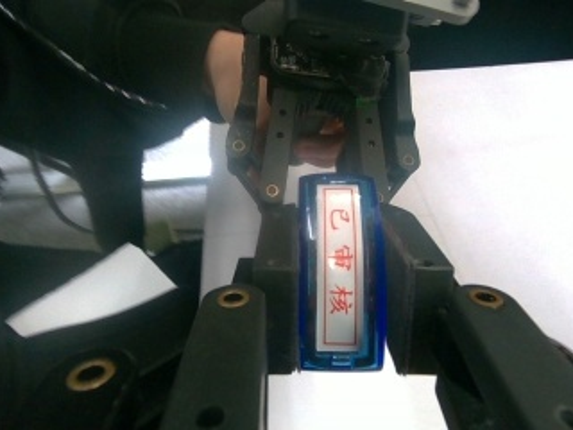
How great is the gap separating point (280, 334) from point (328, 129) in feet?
0.510

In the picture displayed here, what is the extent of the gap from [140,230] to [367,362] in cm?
49.3

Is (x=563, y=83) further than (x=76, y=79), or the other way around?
(x=563, y=83)

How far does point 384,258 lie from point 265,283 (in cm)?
2.5

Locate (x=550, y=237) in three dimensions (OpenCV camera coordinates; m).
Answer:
(0.223, 0.019, 0.318)

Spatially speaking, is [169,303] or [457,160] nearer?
[169,303]

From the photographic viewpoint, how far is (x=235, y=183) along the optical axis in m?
0.375

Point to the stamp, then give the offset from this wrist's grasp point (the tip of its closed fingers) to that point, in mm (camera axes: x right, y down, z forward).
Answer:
[339, 269], offset (-2, 5, -34)

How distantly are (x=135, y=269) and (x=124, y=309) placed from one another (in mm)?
37

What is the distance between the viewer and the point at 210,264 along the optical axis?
31.4 centimetres

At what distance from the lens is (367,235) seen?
0.080 meters

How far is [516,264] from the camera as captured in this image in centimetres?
30.3

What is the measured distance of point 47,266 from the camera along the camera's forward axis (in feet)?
1.071

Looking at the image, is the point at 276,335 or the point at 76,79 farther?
the point at 76,79

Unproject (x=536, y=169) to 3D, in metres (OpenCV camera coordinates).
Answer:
(0.247, -0.045, 0.375)

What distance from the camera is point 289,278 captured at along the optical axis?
72 mm

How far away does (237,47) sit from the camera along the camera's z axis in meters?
0.262

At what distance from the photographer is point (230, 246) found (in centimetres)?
32.5
